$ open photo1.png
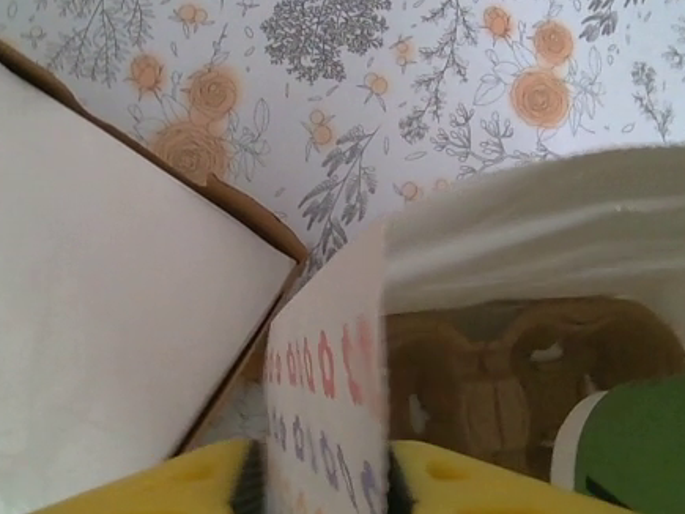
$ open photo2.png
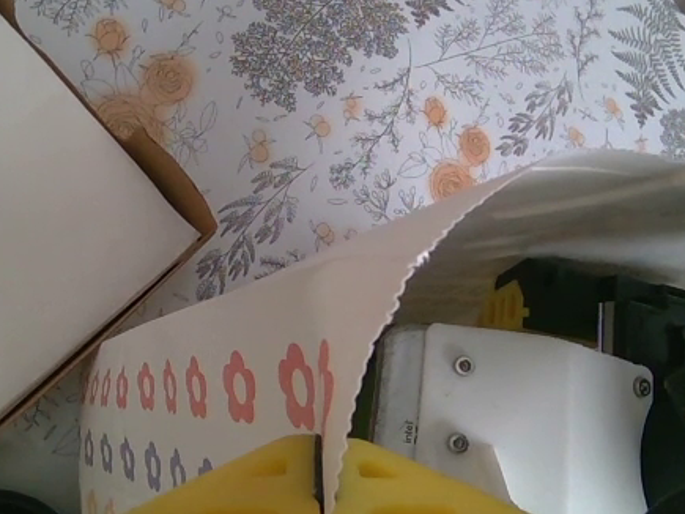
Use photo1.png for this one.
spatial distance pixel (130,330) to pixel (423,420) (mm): 150
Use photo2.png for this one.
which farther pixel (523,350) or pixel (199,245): pixel (199,245)
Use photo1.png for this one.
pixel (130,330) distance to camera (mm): 278
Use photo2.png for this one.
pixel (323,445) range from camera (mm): 83
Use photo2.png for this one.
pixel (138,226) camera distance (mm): 284
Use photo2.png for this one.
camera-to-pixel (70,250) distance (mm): 268
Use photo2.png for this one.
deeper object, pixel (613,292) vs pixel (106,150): pixel (106,150)
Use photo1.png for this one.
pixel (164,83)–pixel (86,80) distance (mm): 43
